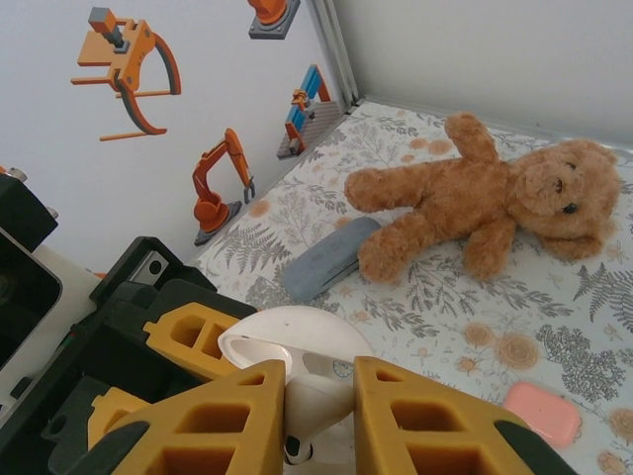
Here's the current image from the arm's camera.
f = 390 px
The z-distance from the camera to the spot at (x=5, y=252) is 0.105 m.
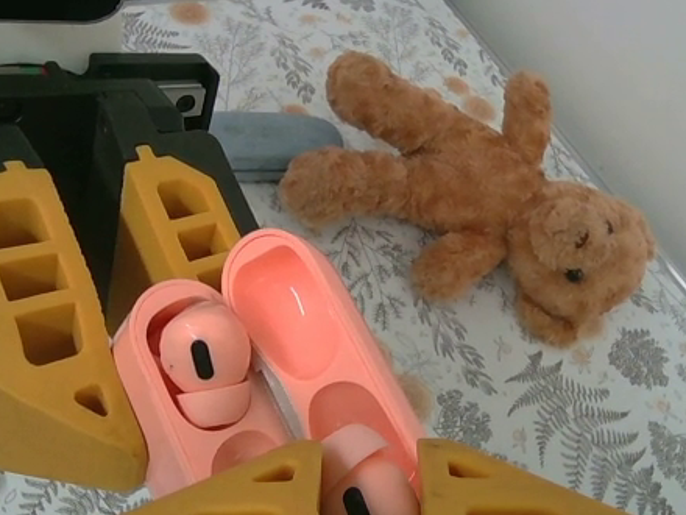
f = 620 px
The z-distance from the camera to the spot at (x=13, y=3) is 0.124 m.
